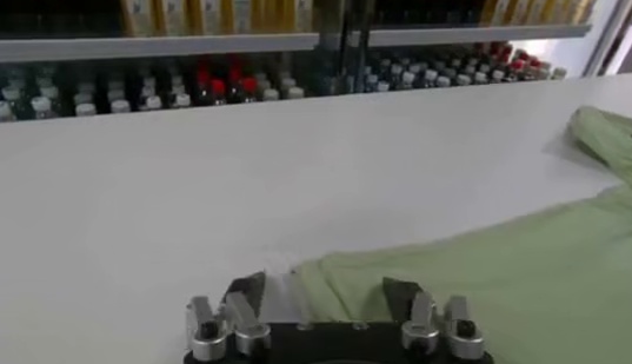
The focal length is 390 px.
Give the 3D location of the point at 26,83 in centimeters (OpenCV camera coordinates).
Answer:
(-67.7, -23.1, 88.2)

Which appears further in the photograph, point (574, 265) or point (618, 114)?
point (618, 114)

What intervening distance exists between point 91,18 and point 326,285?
2.662 ft

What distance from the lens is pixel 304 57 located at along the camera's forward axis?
1.07 meters

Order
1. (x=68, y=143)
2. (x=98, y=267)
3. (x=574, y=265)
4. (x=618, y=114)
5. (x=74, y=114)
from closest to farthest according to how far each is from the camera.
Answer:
1. (x=98, y=267)
2. (x=574, y=265)
3. (x=68, y=143)
4. (x=618, y=114)
5. (x=74, y=114)

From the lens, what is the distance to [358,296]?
25.7 cm

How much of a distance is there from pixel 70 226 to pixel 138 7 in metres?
0.69

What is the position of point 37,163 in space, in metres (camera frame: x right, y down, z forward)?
(-0.230, -0.016, 0.310)

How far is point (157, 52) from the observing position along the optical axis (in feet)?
2.71

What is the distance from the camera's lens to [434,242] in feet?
0.95

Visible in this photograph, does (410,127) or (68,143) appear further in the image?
(410,127)

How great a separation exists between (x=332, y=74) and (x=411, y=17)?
0.998 feet

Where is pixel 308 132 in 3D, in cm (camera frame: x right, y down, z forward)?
(-0.8, -5.0, 39.9)

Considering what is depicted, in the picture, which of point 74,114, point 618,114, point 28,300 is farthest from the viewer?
point 74,114

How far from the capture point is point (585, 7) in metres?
1.29

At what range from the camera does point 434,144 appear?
410mm

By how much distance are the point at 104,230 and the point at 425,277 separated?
0.23 meters

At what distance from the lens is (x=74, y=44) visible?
0.76m

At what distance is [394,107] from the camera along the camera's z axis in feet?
1.53

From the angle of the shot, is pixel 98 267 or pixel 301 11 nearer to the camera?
pixel 98 267

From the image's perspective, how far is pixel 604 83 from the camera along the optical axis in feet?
2.07

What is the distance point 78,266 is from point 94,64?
92.1cm

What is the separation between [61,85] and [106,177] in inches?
30.99
